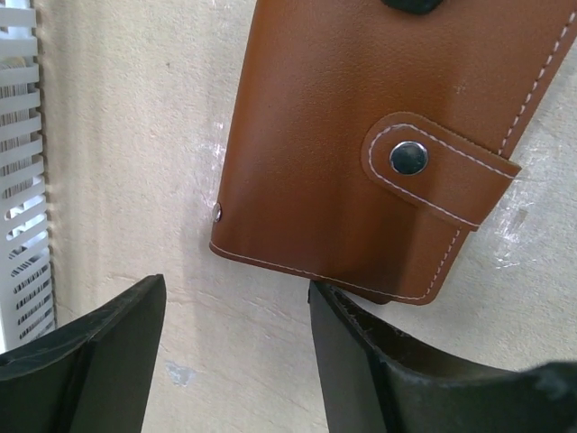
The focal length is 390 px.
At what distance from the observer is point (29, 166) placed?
0.149 m

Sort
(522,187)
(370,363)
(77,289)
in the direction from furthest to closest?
(77,289), (522,187), (370,363)

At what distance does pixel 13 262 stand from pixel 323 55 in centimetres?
14.6

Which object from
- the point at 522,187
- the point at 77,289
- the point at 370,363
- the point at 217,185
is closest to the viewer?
the point at 370,363

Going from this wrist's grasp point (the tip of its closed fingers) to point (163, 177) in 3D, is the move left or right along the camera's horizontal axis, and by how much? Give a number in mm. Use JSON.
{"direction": "left", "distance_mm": 29}

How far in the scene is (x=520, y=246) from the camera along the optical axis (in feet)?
0.419

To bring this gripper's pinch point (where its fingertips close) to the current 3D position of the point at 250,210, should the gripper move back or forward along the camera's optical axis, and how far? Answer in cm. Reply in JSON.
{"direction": "back", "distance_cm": 2.3}

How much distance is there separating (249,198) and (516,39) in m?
0.080

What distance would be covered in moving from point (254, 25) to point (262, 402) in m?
0.164

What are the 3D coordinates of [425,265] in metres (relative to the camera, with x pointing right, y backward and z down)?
(0.042, -0.121, 0.015)

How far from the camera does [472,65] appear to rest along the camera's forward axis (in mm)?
97

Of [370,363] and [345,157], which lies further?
[345,157]

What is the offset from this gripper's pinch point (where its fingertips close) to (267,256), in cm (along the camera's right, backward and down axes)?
(1.3, 1.6, -1.2)

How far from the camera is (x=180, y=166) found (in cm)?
14.7

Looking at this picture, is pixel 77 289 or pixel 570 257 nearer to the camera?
pixel 570 257

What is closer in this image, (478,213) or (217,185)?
(478,213)

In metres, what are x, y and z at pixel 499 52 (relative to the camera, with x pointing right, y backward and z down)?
(0.050, -0.096, -0.039)

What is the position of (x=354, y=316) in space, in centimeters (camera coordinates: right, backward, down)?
(1.7, -10.2, 2.6)

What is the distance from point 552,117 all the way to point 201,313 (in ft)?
0.481

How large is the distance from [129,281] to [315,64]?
0.132 m

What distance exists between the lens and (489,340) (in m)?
0.143

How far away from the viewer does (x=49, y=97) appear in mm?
149

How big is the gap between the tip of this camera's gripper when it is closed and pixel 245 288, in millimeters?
16

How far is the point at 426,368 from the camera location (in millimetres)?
68

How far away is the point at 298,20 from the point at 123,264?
13.1 centimetres

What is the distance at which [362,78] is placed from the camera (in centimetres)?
10.2

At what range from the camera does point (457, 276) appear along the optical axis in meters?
0.137
